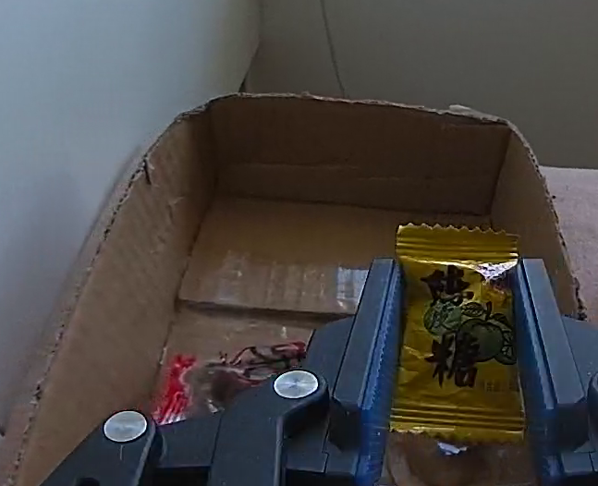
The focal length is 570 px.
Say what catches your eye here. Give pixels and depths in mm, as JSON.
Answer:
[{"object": "brown cardboard box", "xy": [375, 152], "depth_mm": 286}, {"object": "crinkly yellow candy wrapper", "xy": [458, 325], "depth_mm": 113}]

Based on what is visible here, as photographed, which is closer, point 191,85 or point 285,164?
point 285,164

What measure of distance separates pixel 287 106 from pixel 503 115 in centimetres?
54.4

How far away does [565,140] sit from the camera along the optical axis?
0.74m

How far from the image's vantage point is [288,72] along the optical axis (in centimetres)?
74.1

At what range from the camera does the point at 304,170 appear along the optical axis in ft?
0.98

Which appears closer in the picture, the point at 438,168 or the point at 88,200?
the point at 438,168

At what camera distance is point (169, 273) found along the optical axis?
0.841ft

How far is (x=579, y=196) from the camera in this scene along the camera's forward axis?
11.99 inches

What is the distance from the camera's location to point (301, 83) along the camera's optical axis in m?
0.75

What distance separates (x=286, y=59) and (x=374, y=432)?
70.1cm

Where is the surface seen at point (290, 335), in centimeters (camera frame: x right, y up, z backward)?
(-0.5, -4.0, -24.8)

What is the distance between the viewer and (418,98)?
72.8 centimetres

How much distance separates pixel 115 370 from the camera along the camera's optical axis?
0.20 m

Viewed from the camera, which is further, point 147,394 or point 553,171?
point 553,171

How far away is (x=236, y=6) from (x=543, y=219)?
46.3 centimetres

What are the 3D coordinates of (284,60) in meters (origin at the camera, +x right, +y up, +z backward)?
(-0.025, 0.238, -0.731)

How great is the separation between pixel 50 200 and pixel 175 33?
0.671ft
